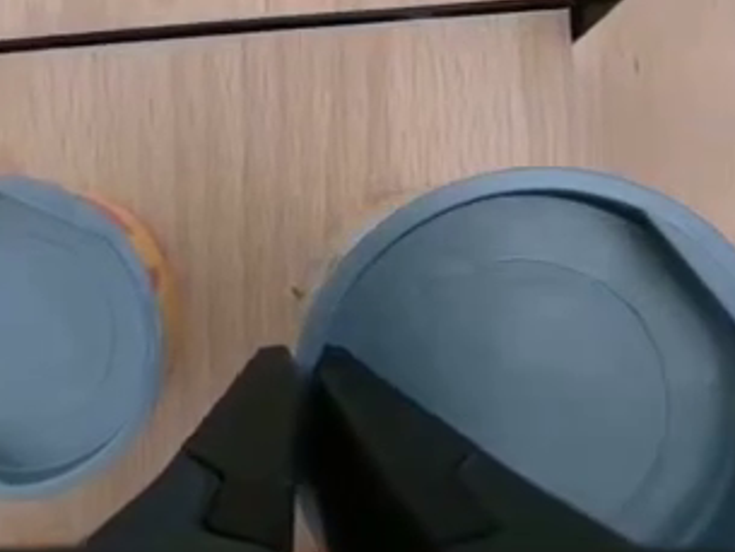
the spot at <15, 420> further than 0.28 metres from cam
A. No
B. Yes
A

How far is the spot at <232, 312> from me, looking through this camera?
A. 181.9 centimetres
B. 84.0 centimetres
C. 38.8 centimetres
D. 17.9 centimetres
D

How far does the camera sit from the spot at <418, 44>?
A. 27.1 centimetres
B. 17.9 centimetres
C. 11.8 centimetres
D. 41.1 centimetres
B

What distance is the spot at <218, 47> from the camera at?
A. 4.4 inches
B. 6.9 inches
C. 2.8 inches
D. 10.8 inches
B

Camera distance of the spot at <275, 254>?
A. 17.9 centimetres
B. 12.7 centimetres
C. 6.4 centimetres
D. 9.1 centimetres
A

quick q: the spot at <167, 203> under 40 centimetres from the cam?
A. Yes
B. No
A

